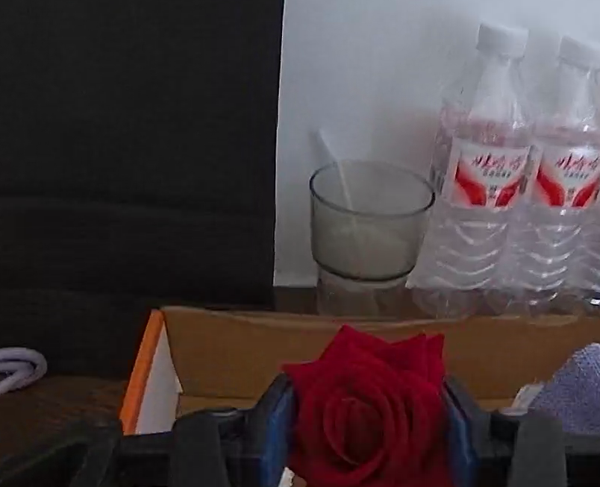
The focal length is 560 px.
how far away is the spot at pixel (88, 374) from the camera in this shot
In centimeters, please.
36.2 centimeters

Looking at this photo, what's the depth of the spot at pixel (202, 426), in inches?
3.8 inches

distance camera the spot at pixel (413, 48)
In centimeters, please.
37.0 centimeters

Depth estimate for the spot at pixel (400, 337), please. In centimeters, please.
32.3 centimeters

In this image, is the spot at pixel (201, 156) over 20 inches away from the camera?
No

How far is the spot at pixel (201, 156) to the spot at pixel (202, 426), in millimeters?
209 millimeters

